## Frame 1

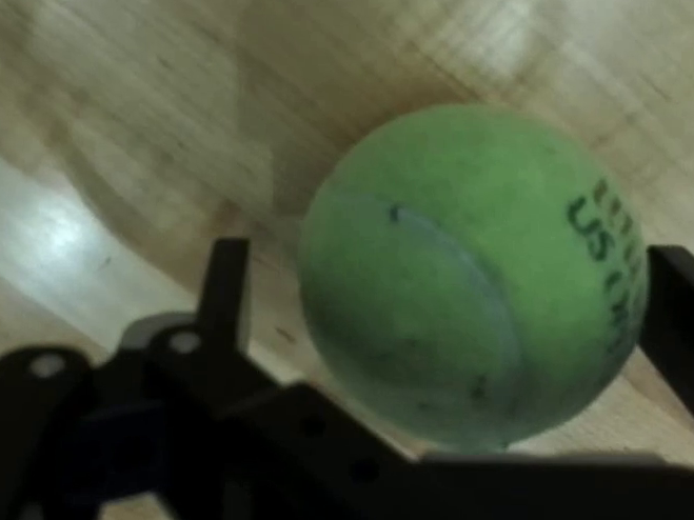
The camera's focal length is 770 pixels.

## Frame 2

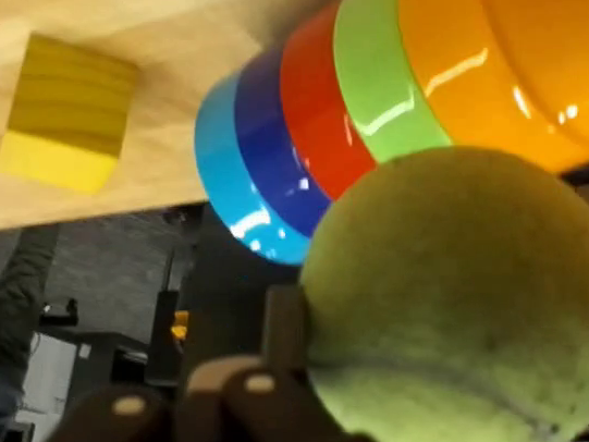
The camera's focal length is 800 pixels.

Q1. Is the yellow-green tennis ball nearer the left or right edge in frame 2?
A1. Right.

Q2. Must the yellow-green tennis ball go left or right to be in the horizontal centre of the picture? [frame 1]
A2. Left.

